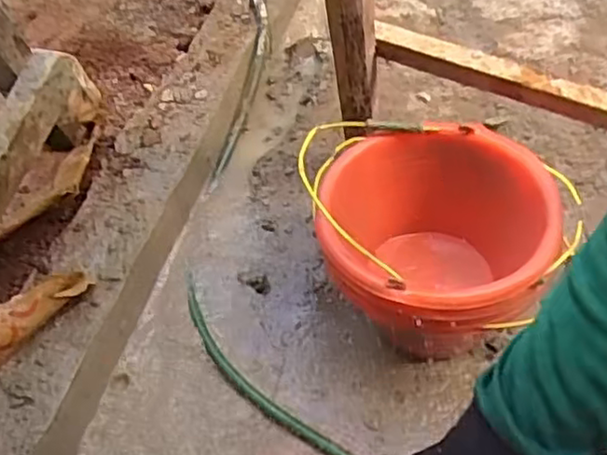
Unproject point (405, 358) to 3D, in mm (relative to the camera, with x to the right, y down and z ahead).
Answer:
(153, 198, 1036)

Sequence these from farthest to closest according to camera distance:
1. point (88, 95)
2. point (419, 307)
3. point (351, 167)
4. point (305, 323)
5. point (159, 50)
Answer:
point (159, 50) → point (88, 95) → point (305, 323) → point (351, 167) → point (419, 307)

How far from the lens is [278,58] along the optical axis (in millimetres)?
1419

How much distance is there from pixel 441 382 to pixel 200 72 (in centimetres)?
71.2

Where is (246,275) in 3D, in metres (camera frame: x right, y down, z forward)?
(-0.094, 0.079, 1.114)

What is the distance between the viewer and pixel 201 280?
111.4cm

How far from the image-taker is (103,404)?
3.213ft

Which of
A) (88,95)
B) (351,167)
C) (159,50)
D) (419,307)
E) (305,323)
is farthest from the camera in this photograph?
(159,50)

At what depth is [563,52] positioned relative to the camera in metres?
1.424

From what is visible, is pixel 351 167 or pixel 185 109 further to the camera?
pixel 185 109

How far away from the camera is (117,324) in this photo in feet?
3.313

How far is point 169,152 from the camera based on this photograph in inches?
45.11

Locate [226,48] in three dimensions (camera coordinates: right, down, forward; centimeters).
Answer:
(-15.2, -35.2, 132.4)

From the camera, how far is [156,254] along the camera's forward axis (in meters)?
1.046

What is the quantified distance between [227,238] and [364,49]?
1.372 ft

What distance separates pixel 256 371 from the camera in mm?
1015

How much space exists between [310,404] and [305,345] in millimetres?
93

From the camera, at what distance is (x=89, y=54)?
1308mm

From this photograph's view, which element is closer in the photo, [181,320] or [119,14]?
[181,320]

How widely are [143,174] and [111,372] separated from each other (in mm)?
325

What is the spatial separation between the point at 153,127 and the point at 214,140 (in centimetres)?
11.1

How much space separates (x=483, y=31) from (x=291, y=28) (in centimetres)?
40.9

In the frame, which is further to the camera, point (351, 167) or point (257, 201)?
point (257, 201)
